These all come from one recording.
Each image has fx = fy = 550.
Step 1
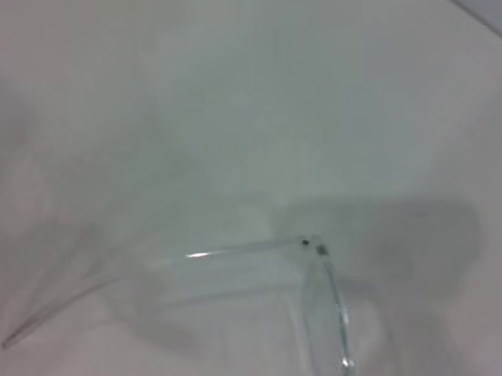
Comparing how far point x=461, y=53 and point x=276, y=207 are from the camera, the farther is point x=461, y=53.
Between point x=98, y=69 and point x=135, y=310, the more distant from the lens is point x=98, y=69.
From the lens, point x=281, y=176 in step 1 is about 31.6 centimeters away.
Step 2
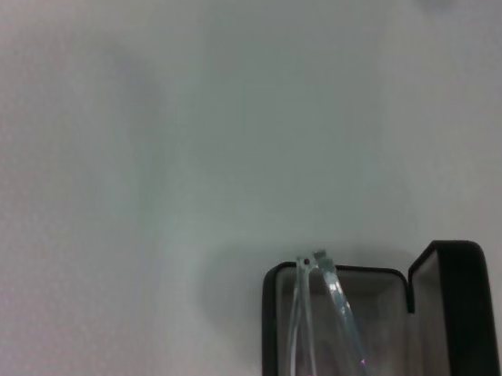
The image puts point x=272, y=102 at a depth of 26.6 centimeters.
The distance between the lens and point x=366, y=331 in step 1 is 28.2 centimeters.
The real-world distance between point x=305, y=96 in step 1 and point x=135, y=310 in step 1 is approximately 16.3 centimeters.
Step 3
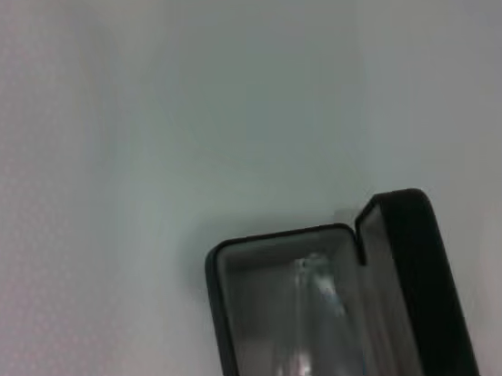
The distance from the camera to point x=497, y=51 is 27.8 centimeters.
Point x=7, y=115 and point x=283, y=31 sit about 12.5 centimeters from each other.
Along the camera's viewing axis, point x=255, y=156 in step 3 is 23.8 centimeters out.
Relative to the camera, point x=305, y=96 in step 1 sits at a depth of 34.1 centimeters.
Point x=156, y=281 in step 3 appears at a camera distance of 22.0 centimeters.
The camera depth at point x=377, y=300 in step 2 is 24.1 centimeters.
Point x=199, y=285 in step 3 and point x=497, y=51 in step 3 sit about 18.9 centimeters from each other.
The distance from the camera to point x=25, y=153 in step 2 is 24.1 centimeters.
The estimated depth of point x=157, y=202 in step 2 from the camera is 24.4 centimeters.
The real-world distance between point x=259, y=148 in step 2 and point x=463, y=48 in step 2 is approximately 12.9 centimeters.
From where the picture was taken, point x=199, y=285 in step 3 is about 22.3 centimeters away.
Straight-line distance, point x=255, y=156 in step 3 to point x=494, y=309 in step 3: 12.2 centimeters.
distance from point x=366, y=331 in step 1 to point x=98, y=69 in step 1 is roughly 21.6 centimeters
